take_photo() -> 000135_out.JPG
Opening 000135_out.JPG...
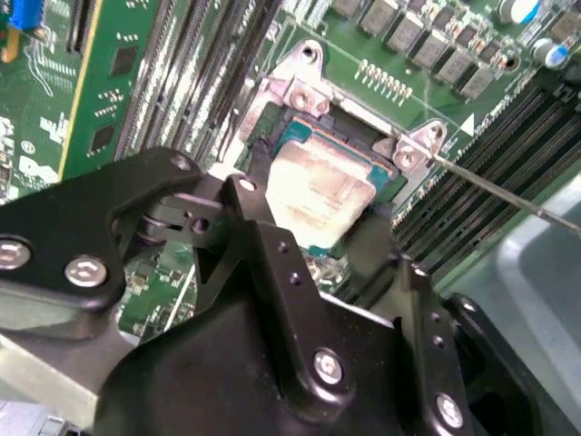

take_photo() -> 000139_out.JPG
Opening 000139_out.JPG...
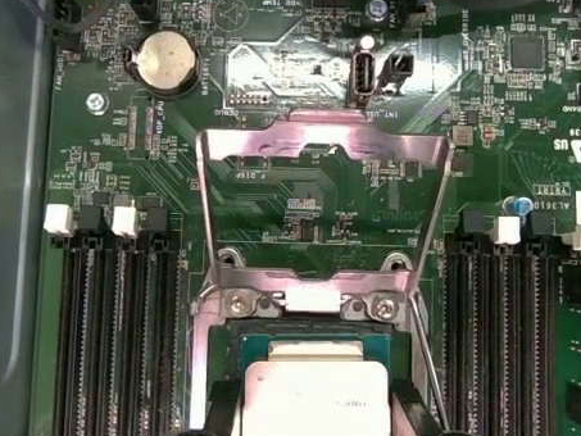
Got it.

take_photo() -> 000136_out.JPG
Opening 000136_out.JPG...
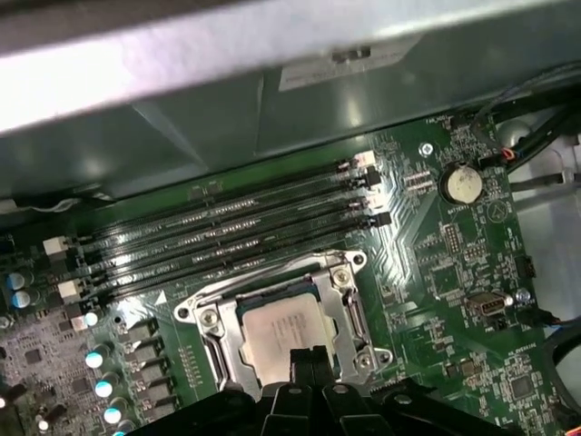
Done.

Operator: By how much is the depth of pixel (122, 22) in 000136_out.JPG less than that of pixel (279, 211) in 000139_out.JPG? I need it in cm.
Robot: 13.5 centimeters
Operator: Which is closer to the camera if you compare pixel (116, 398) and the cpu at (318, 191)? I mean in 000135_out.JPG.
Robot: pixel (116, 398)
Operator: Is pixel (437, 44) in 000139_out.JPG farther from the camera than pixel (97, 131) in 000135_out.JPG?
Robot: yep
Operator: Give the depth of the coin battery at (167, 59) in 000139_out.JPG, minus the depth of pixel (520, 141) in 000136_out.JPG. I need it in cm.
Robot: -4.7 centimeters
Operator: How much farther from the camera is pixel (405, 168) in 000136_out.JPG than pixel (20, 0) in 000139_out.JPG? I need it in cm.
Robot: 4.0 centimeters
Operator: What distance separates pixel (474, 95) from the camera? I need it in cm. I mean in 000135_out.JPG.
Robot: 12.3 centimeters
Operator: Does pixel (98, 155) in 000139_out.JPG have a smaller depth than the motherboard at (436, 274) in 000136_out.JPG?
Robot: yep
